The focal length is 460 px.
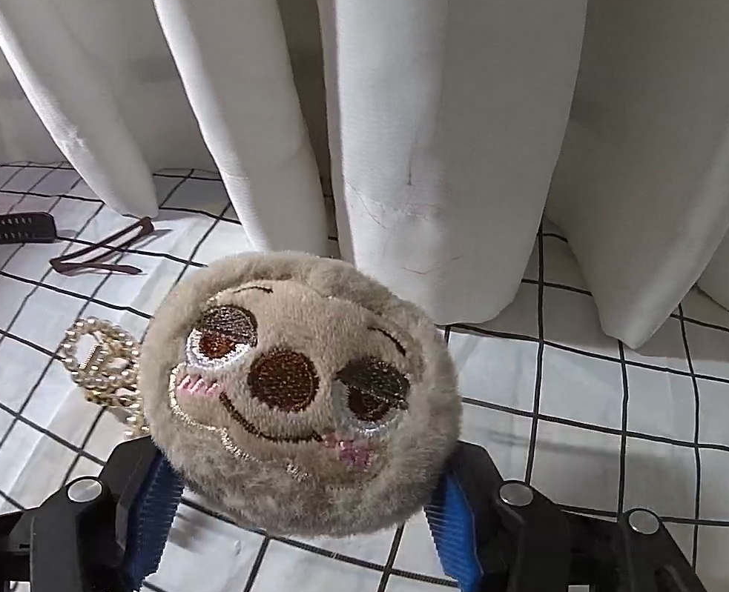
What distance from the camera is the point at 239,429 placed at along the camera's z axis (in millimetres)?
82

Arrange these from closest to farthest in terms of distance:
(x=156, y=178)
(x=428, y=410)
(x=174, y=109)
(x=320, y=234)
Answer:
(x=428, y=410) < (x=320, y=234) < (x=174, y=109) < (x=156, y=178)

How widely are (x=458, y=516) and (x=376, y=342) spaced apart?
0.04 meters

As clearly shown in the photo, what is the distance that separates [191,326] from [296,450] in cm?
3.5

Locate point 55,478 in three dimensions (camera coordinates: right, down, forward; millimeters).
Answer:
(-136, 83, 158)

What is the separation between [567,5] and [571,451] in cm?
17.1

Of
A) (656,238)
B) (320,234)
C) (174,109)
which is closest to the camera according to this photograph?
(656,238)

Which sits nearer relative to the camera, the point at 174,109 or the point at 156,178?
the point at 174,109

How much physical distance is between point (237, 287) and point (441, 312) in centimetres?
12.5

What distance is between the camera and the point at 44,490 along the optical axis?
0.15 m

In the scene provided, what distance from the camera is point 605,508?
0.530 ft

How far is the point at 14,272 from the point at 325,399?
0.879 ft

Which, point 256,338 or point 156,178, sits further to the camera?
point 156,178

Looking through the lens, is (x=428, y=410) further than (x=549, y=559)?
Yes

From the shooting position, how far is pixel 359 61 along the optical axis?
12.8 centimetres

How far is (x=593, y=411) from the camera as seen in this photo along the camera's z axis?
190 mm

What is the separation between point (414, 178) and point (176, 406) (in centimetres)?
10.8

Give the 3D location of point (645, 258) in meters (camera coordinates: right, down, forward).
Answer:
(0.125, -0.016, 0.174)

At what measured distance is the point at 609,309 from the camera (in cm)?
20.8

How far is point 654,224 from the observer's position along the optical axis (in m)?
0.16

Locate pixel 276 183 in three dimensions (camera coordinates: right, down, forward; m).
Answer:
(-0.037, -0.048, 0.187)

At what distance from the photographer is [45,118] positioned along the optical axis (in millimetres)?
199

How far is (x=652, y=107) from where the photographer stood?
0.15 m
